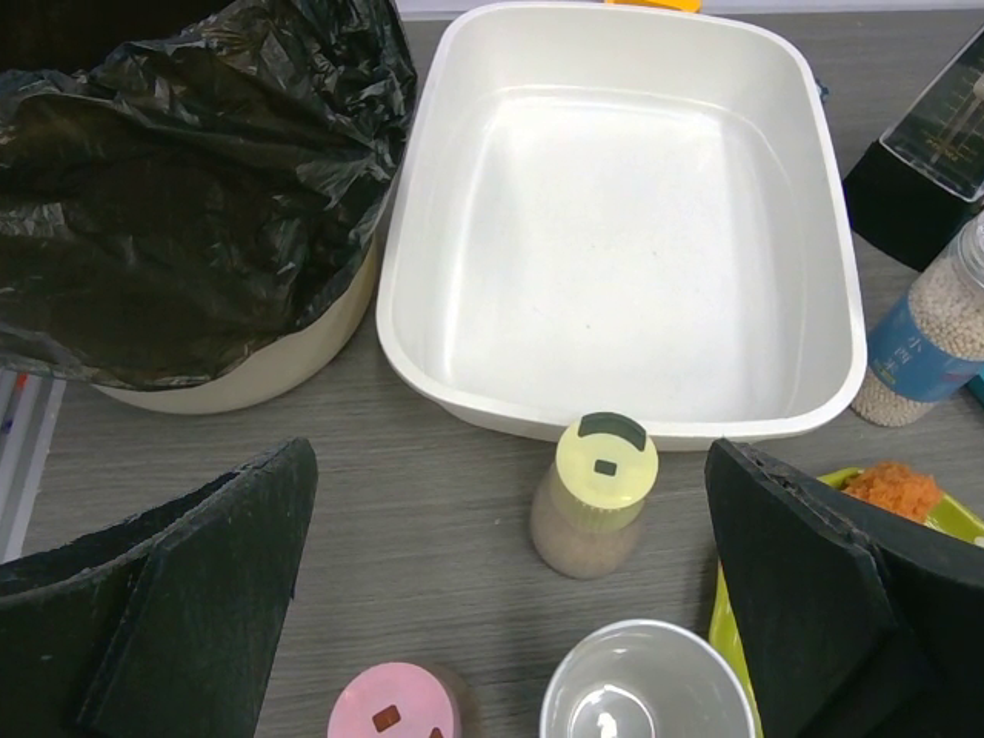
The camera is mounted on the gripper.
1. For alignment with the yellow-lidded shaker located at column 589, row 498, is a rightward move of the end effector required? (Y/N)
Y
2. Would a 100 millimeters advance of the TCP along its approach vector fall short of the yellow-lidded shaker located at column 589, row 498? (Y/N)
N
